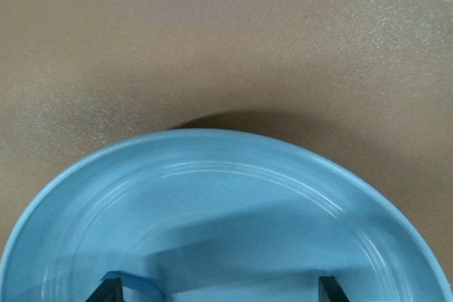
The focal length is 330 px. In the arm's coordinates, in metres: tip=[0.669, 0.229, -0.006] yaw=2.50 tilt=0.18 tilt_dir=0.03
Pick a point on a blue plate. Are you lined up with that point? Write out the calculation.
Blue plate: at (235, 219)
Where the gripper would land: (221, 281)
Error right in the picture ≈ 0.009 m
Error up in the picture ≈ 0.037 m
Picture right, in the arm's axes = (cos(yaw), sin(yaw)) = (cos(2.50), sin(2.50)) = (-0.801, 0.598)
Picture up, in the arm's axes = (-sin(yaw), cos(yaw)) = (-0.598, -0.801)
Move = error right × picture right + error up × picture up = 0.009 × (-0.801, 0.598) + 0.037 × (-0.598, -0.801) = (-0.029, -0.024) m
New position = tip + move = (0.669, 0.229) + (-0.029, -0.024) = (0.640, 0.205) m
Distance to move = √((-0.029)² + (-0.024)²) = 0.038 m
Lined up (within 0.02 m)? 0.038 ≥ 0.02, so no
